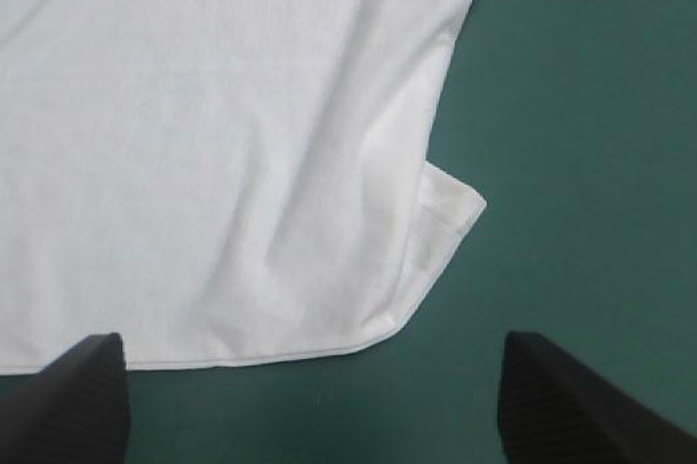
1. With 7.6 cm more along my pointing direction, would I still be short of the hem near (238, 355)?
Yes.
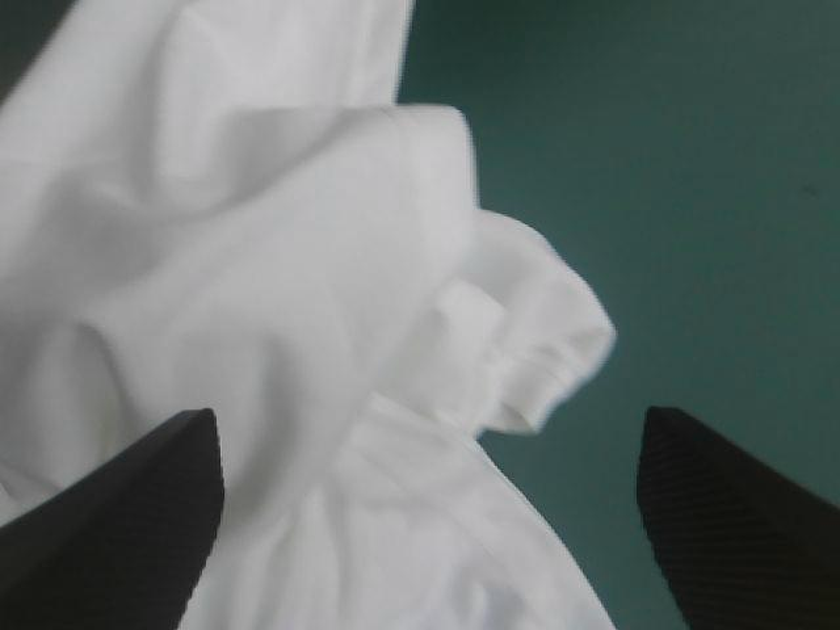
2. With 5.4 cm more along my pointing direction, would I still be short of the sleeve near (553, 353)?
Yes.
